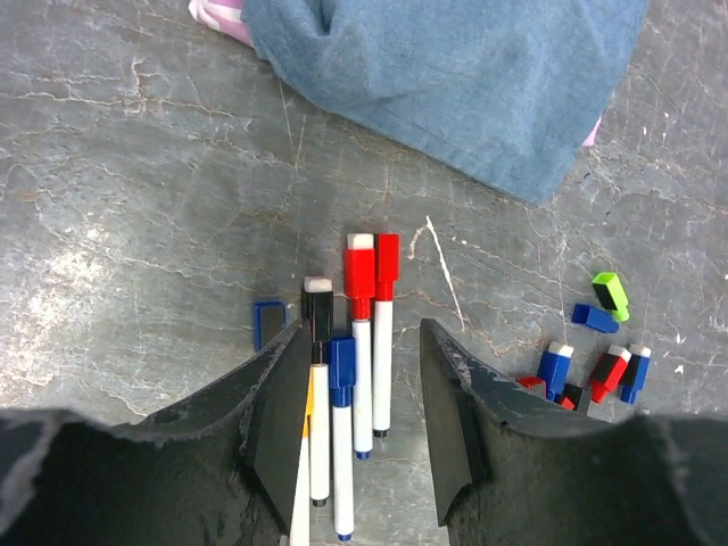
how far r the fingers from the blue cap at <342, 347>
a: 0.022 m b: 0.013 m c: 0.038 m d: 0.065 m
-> d: 0.065 m
